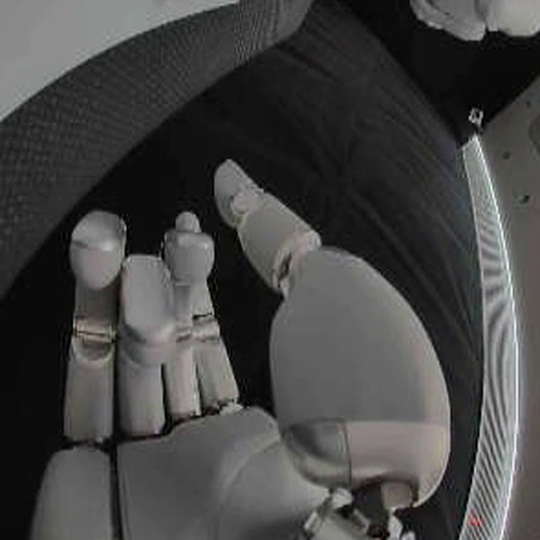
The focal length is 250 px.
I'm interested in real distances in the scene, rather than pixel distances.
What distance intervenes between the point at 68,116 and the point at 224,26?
26.2 cm

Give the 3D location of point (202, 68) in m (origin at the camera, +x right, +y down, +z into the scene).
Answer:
(-0.102, -0.259, 0.335)

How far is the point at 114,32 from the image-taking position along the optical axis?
0.470 ft

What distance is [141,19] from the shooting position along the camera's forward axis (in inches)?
6.32

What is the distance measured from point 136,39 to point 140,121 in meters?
0.110

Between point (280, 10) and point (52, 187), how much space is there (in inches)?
20.89

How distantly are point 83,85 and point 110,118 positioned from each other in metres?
0.064

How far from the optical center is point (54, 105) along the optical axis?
0.132 meters

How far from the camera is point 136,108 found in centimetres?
24.8

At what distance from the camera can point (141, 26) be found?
167mm

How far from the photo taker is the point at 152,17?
171 millimetres

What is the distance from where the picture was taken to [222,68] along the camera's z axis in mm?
402

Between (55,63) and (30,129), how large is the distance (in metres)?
0.047

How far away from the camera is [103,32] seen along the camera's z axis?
134 mm

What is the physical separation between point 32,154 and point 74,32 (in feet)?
0.292

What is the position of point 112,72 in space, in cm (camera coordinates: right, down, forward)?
(-14.4, -15.2, 17.4)

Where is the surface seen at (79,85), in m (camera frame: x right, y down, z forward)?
(-0.157, -0.128, 0.146)

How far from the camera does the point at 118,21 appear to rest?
13.9 centimetres

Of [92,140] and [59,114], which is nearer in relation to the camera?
[59,114]
